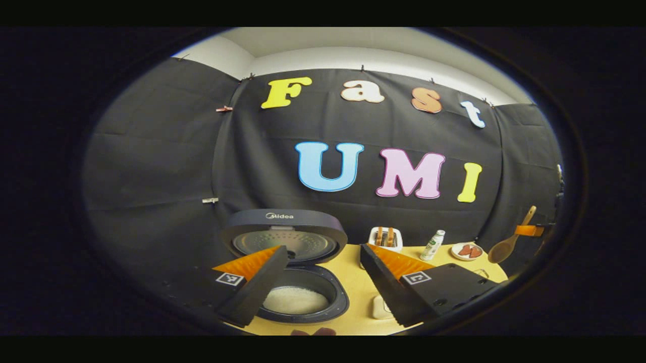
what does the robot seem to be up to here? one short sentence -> it seems to be doing a cooking task with an open rice cooker.
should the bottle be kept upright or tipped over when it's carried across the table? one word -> upright
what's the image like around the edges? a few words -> dark, with strong fisheye distortion
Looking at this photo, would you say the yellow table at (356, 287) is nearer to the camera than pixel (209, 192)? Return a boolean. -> true
